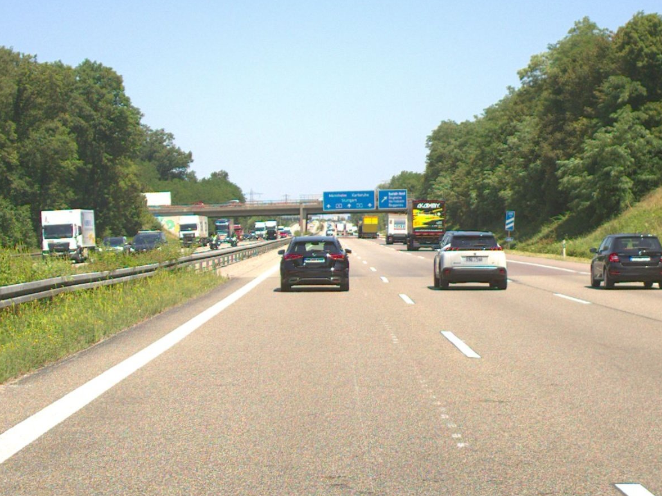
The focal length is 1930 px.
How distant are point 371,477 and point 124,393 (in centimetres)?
659

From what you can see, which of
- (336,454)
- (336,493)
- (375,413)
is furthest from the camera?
(375,413)

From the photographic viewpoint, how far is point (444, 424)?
49.7 feet

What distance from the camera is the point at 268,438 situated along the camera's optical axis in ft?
46.3

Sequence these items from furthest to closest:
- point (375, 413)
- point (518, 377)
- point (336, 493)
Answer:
1. point (518, 377)
2. point (375, 413)
3. point (336, 493)

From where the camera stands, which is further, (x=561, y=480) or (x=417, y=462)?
(x=417, y=462)

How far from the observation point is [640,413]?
1609 cm

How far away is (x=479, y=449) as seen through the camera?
1340 cm

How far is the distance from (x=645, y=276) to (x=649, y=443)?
115 feet

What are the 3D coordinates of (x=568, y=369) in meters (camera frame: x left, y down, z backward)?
(-2.59, 1.32, -20.96)

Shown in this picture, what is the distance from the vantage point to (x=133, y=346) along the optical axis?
25684 millimetres

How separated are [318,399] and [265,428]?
262 centimetres

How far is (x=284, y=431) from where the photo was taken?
14.6 metres

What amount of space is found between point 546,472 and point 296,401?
17.5 feet

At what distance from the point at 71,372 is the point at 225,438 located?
22.5 ft

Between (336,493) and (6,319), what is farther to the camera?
(6,319)

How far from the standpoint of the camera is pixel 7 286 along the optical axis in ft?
89.5

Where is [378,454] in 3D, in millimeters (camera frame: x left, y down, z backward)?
(-324, 1390, -13026)

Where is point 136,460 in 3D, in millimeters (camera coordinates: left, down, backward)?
(1277, 1390, -12663)

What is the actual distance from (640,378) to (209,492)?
9506 mm

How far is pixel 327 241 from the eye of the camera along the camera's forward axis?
47.8 meters

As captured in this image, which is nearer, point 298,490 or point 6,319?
point 298,490

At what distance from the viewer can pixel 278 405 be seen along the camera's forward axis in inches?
657
